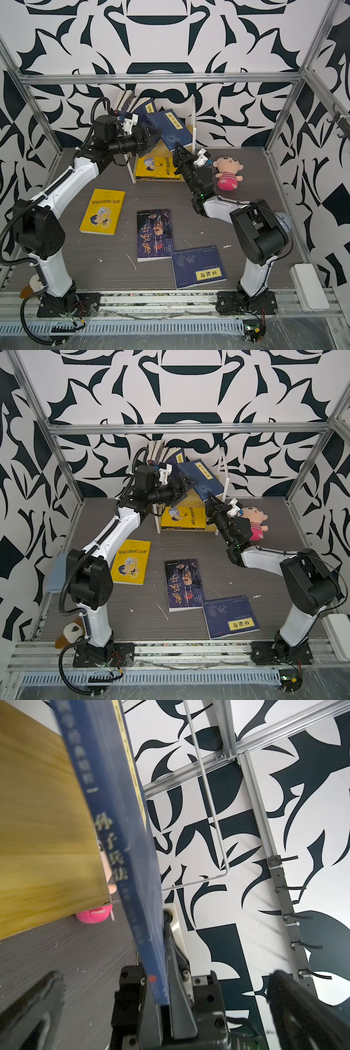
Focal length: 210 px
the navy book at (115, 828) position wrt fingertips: 1.6 centimetres to the left / 6.4 centimetres up / 1.2 centimetres forward.
